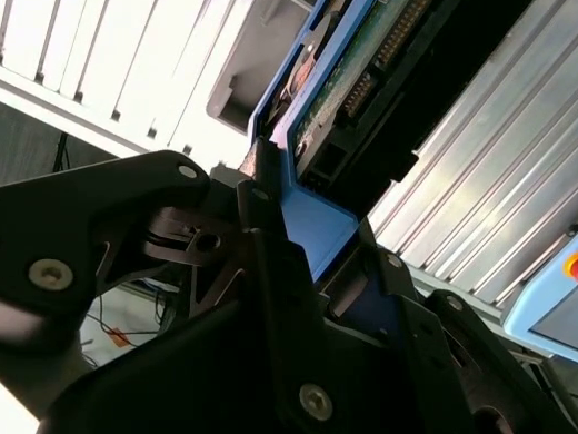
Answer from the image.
Query: Estimate the distance from the camera to the spot at (x=280, y=35).
Result: It's roughly 0.402 m from the lens.
Query: Quick check: how far is the spot at (x=126, y=181) from the spot at (x=58, y=41)?
Result: 0.392 m
Query: Checking: how far is the spot at (x=280, y=35) from the spot at (x=9, y=21)?
Result: Straight line: 0.251 m.
Query: How far away from the viewer does the spot at (x=497, y=411) sit?
Result: About 0.100 m.
Query: How far away from the viewer does the spot at (x=0, y=96) sit?
Result: Maybe 0.427 m.
Query: what is distance of the spot at (x=58, y=41) to the camera
Result: Looks like 0.405 m.
Query: Camera-to-spot at (x=9, y=21) range?
Result: The spot at (x=9, y=21) sits about 0.394 m away.
